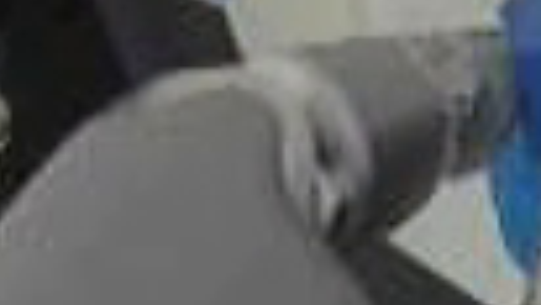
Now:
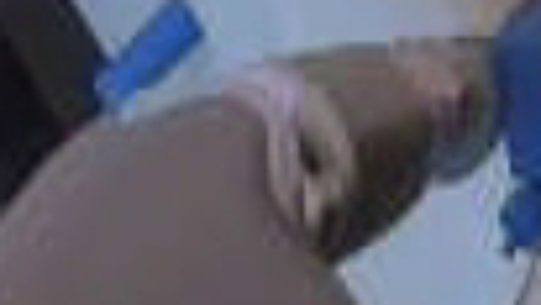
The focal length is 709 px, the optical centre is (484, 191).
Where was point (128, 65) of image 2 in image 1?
out of view
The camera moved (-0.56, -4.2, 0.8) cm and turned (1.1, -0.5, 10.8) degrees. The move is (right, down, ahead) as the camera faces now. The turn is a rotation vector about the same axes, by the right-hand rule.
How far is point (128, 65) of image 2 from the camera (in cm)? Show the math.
Match in image 1: out of view, so can't triangulate
Depth by eye ≈ 21.1 cm
